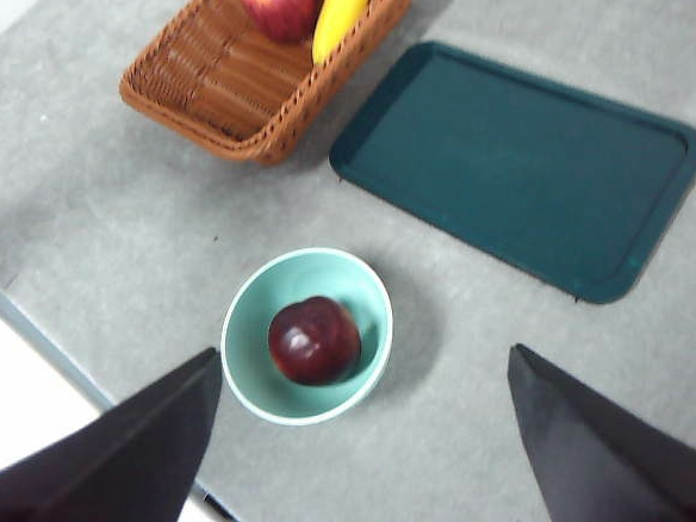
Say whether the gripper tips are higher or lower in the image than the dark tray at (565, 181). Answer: Lower.
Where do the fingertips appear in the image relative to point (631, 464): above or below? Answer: Above.
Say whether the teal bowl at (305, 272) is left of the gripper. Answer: Yes.
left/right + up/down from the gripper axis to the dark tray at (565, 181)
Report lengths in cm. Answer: Right 15 cm and down 4 cm.
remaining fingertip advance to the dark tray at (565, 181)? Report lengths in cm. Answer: 30 cm.
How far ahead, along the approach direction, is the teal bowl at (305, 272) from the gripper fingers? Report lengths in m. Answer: 0.26 m.
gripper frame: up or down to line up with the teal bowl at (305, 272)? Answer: Down.
